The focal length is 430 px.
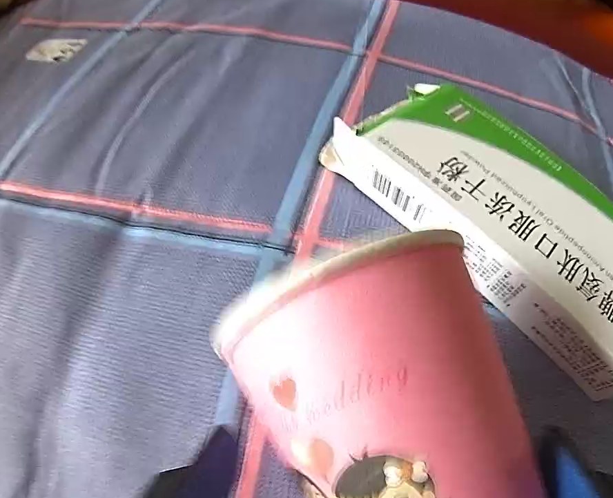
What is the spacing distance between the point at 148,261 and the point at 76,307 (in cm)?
3.4

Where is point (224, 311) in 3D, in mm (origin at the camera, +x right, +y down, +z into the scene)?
(-30, 22, 151)

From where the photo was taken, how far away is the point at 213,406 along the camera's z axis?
0.435 feet

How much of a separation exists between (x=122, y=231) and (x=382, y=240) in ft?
0.402

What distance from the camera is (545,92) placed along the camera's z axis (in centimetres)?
24.8

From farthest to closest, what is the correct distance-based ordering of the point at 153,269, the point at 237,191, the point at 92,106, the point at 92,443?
the point at 92,106
the point at 237,191
the point at 153,269
the point at 92,443

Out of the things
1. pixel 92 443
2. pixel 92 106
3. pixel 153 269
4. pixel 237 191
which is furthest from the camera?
pixel 92 106

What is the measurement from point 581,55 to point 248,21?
1.509ft

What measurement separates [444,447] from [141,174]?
0.169m

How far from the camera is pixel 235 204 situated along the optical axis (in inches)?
6.98

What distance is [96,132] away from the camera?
19.9 centimetres

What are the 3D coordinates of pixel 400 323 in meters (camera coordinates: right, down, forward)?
(0.019, 0.015, 0.083)

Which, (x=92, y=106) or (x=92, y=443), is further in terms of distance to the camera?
(x=92, y=106)

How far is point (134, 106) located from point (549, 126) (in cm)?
24.2

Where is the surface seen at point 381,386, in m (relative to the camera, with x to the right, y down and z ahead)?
(0.014, 0.027, 0.080)

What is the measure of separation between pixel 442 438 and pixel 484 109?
0.156 m

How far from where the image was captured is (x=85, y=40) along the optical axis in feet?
0.818

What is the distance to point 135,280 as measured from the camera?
0.514 ft

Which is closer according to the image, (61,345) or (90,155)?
(61,345)

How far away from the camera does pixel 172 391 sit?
0.135 metres

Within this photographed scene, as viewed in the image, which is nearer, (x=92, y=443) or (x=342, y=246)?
(x=92, y=443)

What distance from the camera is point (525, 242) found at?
13.8 cm

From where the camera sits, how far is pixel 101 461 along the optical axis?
0.120 m
